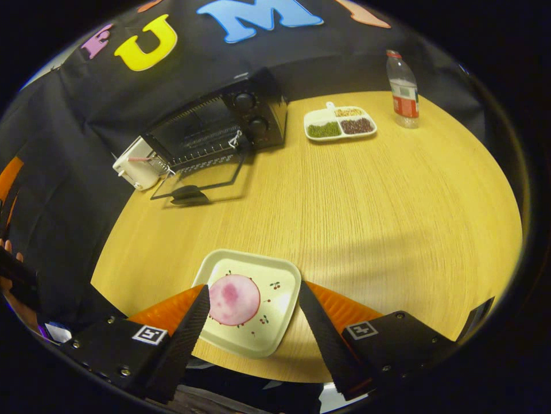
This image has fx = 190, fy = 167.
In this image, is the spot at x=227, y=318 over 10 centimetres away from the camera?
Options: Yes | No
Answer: Yes
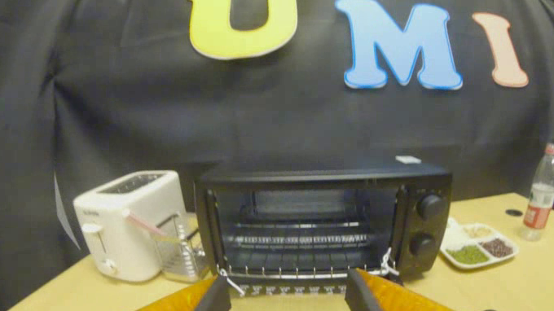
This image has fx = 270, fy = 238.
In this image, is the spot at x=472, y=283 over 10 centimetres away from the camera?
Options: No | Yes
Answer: Yes
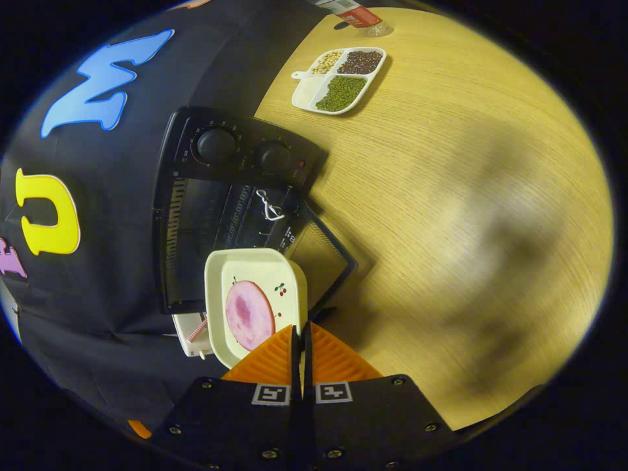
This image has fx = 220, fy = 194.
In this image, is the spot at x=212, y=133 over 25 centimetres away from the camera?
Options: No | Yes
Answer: No
